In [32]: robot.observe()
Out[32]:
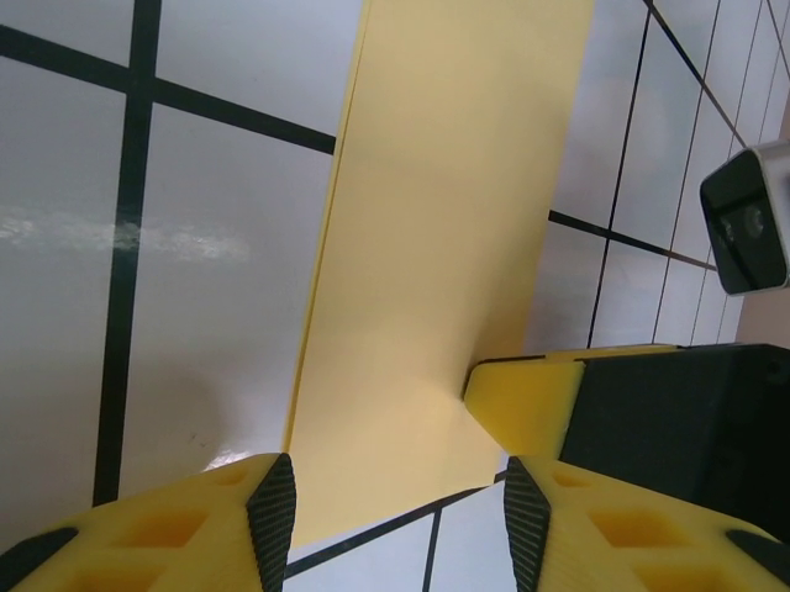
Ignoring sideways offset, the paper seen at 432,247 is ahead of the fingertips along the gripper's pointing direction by 5.8 cm.
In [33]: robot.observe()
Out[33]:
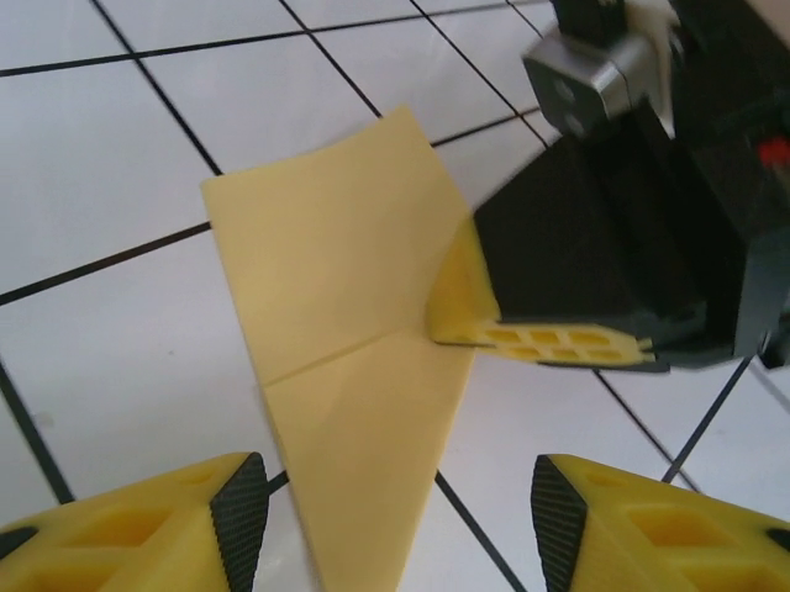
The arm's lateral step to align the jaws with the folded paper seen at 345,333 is 2.1 cm left.
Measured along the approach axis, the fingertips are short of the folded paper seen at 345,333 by 10.1 cm.
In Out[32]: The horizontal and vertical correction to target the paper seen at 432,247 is 0.9 cm right and 2.5 cm up.
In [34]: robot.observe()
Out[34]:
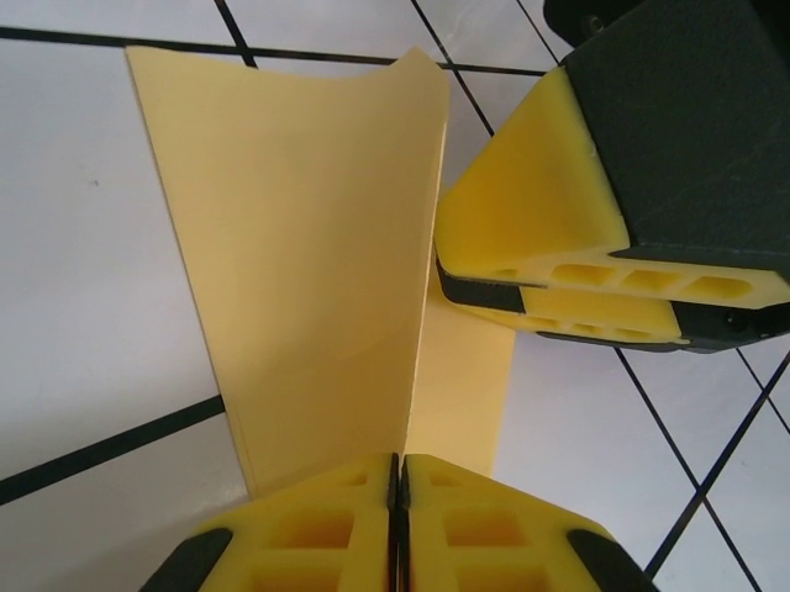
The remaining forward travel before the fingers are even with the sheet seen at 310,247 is 5.8 cm.
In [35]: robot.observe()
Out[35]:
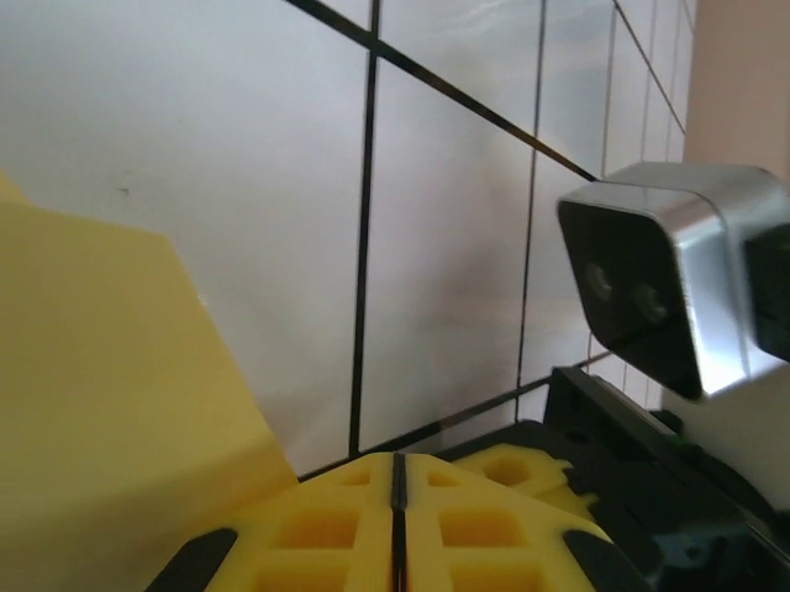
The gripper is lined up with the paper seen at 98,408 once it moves 3.9 cm left and 3.2 cm up.
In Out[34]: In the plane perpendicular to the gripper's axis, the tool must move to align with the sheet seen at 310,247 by 2.4 cm left and 2.5 cm up.
